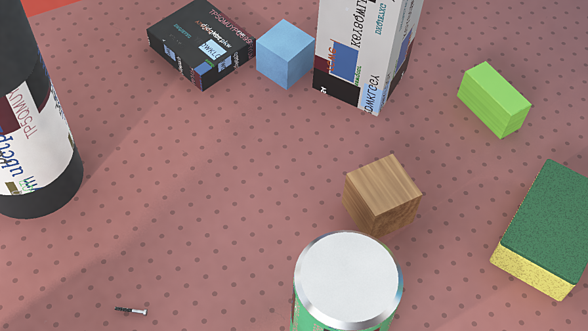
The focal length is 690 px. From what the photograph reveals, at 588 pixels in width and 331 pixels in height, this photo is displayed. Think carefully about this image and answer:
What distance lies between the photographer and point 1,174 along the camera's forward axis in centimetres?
54.8

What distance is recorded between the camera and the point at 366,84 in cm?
65.6

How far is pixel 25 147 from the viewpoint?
0.53 meters

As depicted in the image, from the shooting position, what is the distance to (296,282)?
1.526 ft

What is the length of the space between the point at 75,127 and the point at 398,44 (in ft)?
1.03

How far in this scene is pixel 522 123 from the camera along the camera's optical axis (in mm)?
686

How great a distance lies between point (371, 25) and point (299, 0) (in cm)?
19.8

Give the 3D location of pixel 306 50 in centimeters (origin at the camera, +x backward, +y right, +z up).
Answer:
(-68.3, 1.2, 11.3)

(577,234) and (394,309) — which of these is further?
(577,234)

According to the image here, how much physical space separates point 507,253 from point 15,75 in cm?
40.4

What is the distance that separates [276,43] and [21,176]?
0.27 meters

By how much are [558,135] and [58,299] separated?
0.48 meters

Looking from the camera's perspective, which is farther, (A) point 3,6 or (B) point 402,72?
(B) point 402,72

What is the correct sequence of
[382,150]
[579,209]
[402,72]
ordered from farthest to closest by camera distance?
[402,72] > [382,150] > [579,209]

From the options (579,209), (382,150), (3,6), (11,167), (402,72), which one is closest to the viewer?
(3,6)

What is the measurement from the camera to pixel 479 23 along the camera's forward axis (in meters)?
0.76

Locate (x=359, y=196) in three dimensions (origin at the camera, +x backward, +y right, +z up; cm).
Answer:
(-58.2, 5.5, -2.6)

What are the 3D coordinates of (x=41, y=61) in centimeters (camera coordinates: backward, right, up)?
(-51.7, -18.8, 7.7)

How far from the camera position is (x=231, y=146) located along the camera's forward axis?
65.8 cm

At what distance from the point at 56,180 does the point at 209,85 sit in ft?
0.60

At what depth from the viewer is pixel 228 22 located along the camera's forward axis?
2.345ft

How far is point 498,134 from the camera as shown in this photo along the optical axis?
2.206ft
